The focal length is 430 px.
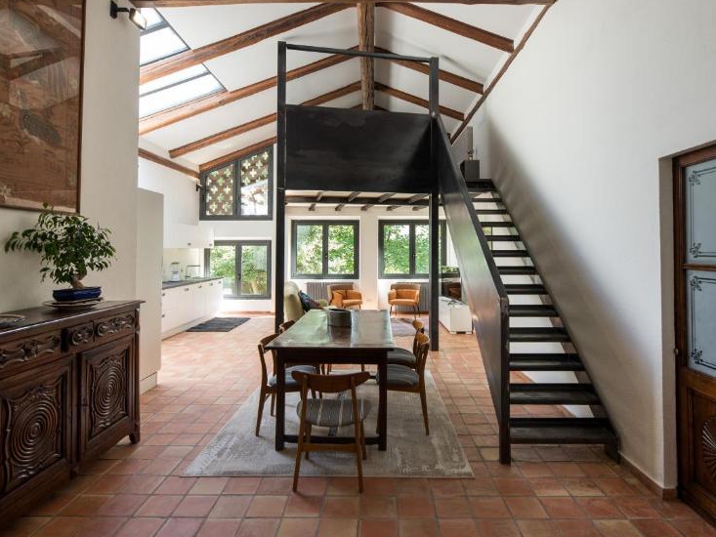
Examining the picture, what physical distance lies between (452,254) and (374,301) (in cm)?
245

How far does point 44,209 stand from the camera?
3098 millimetres

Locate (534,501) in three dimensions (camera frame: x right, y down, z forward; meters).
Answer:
(1.05, 1.37, 2.44)

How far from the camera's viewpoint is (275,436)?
10.6 feet

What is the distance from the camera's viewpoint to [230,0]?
4.24m

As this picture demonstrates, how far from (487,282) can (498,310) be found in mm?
337

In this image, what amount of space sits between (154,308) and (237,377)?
1.21 meters

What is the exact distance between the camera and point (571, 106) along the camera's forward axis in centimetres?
366

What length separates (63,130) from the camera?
10.7 ft

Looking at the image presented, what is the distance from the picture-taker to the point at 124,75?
4075 millimetres

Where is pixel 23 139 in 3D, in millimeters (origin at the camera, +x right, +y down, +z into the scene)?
(-2028, -791, 2890)

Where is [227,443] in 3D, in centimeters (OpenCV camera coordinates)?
(-96, 132, 335)

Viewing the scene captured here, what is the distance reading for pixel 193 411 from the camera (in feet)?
13.4

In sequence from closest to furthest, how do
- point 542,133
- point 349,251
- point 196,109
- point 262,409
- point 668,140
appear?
1. point 668,140
2. point 262,409
3. point 542,133
4. point 196,109
5. point 349,251

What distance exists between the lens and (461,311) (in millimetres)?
7936

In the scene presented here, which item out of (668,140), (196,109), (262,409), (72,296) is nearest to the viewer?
(668,140)

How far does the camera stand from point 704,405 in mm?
2227

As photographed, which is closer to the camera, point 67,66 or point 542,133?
point 67,66

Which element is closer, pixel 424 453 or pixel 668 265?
pixel 668 265

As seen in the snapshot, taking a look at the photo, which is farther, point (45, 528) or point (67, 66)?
point (67, 66)

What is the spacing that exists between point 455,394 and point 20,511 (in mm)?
3440

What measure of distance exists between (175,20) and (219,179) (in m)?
6.07

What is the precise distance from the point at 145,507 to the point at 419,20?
6273 mm
